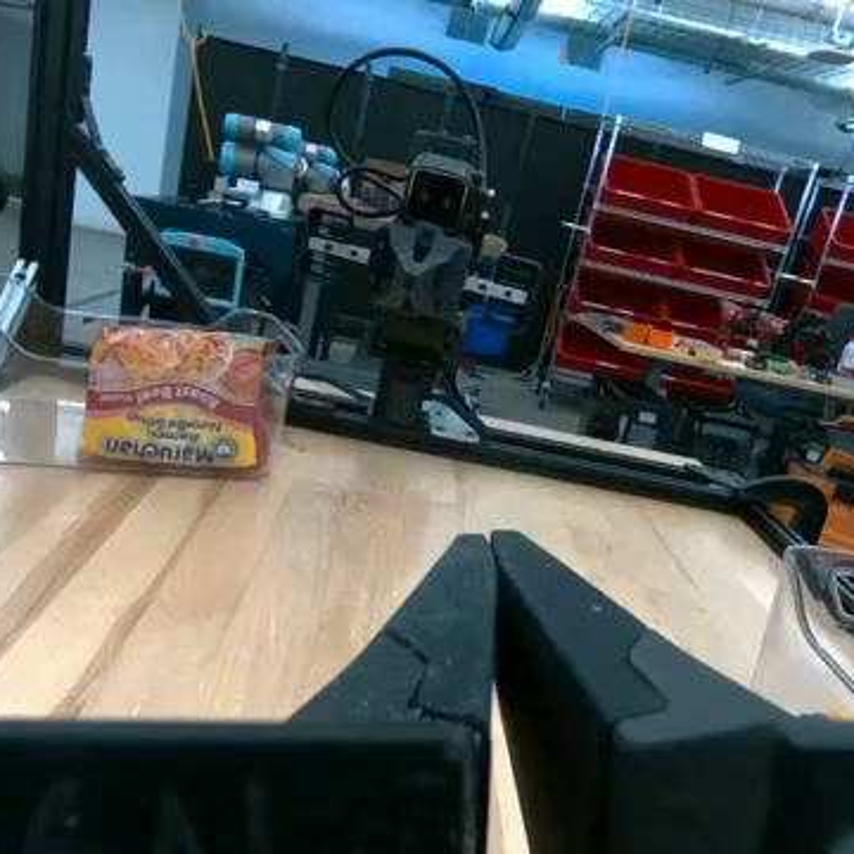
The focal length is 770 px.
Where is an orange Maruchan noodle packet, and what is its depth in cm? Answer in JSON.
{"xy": [176, 378], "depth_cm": 54.7}
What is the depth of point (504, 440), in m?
0.80
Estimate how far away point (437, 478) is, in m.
0.70
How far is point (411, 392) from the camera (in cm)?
75.3
